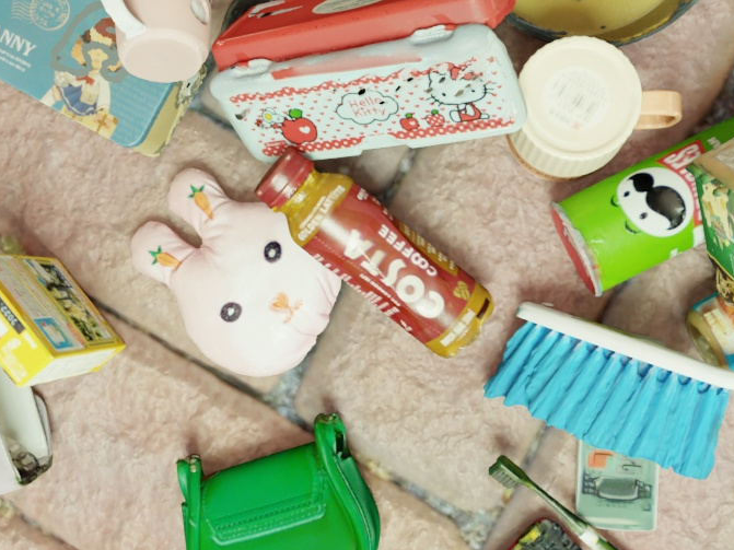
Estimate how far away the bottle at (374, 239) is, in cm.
67.3
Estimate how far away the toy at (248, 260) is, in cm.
71.3
